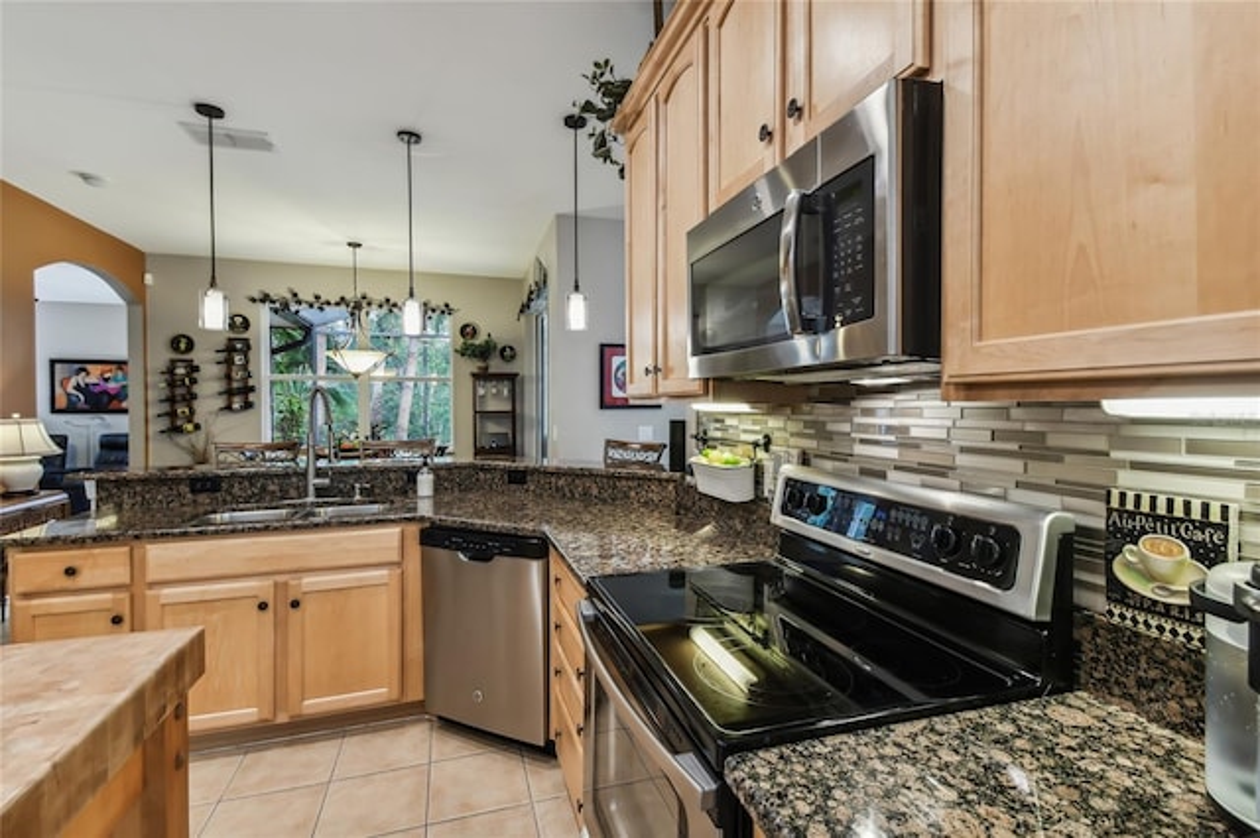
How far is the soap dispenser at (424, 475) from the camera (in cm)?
286.3
